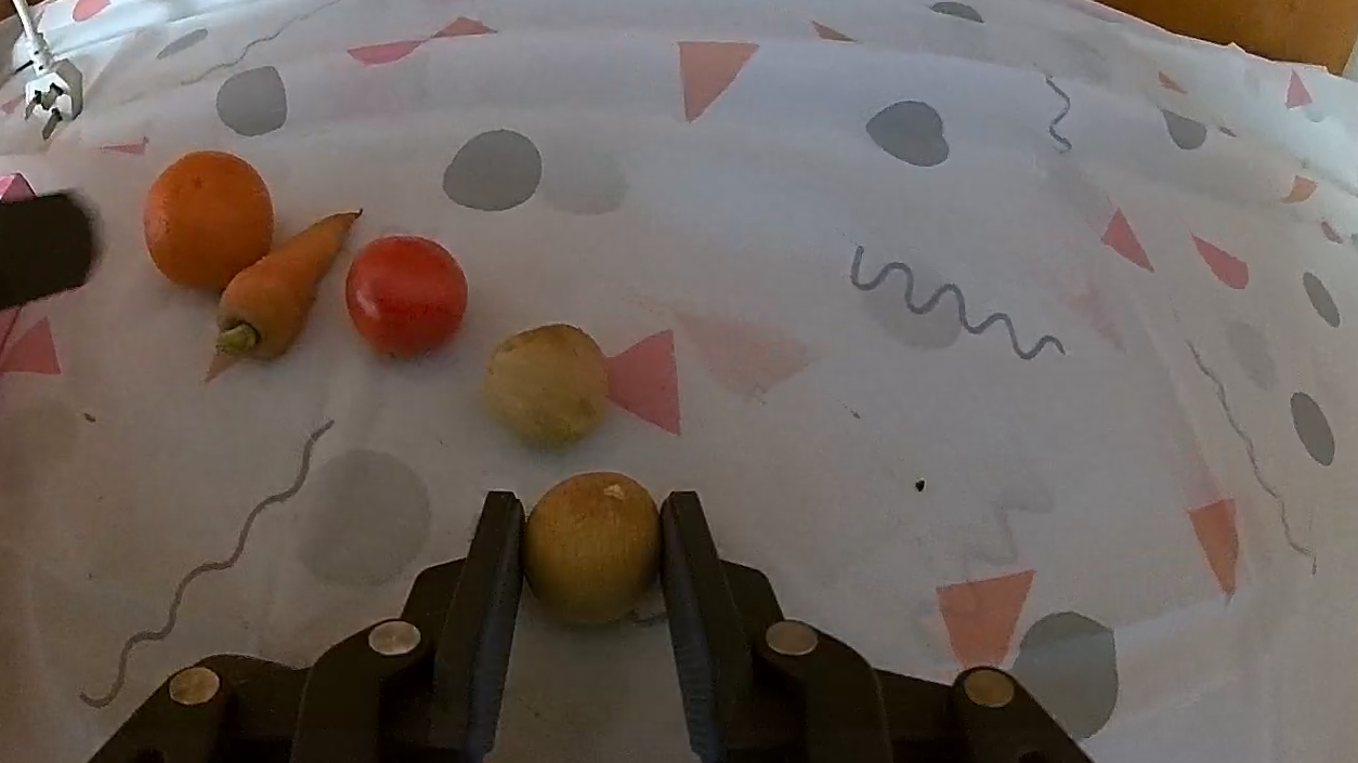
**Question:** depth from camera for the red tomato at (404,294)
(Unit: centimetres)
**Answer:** Approximately 15 cm.

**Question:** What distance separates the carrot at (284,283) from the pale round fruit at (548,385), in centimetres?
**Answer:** They're about 8 cm apart.

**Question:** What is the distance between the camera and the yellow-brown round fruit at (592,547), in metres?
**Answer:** Close to 0.11 m.

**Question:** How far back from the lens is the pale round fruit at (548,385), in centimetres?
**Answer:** Approximately 13 cm.

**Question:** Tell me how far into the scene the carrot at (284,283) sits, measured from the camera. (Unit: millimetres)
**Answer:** Looks like 156 mm.

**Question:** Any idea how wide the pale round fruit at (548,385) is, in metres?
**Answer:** roughly 0.03 m

